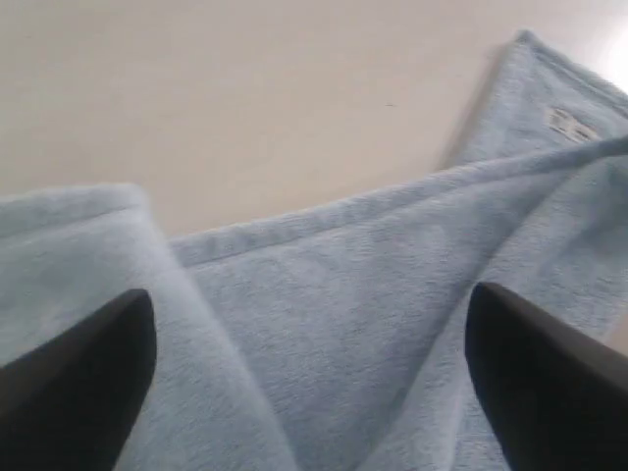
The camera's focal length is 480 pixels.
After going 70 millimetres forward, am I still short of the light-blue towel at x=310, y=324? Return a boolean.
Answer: True
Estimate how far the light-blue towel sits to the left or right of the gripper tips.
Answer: 3 millimetres to the left
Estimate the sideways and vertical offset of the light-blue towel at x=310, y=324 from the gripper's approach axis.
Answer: 3 millimetres to the left and 86 millimetres down
